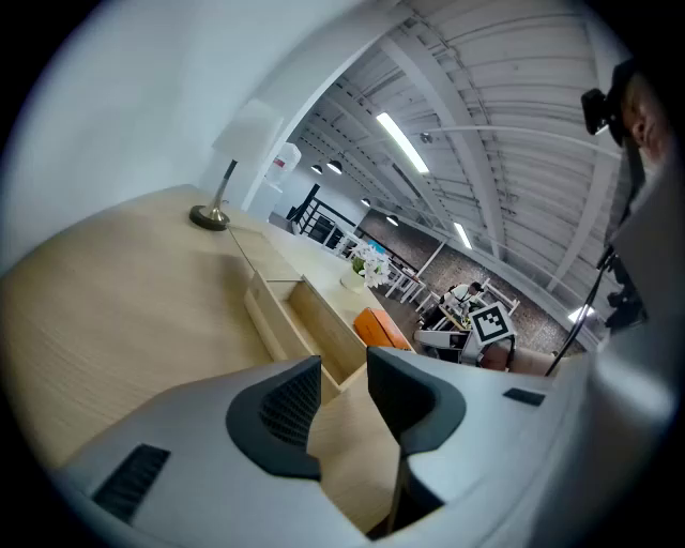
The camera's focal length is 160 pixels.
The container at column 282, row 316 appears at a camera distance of 216 mm.
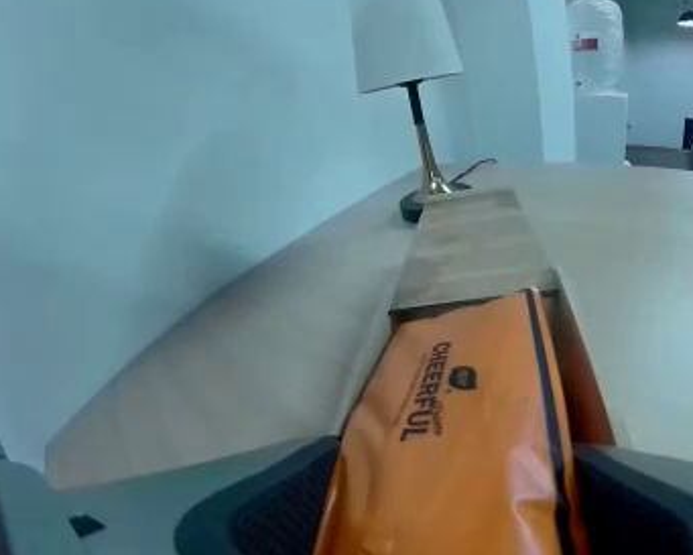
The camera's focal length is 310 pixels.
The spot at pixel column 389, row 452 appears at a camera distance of 92 mm.
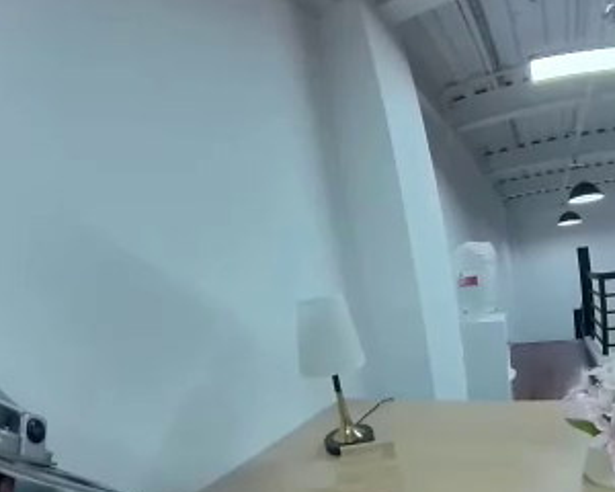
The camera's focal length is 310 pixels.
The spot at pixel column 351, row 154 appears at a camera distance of 1391 mm.
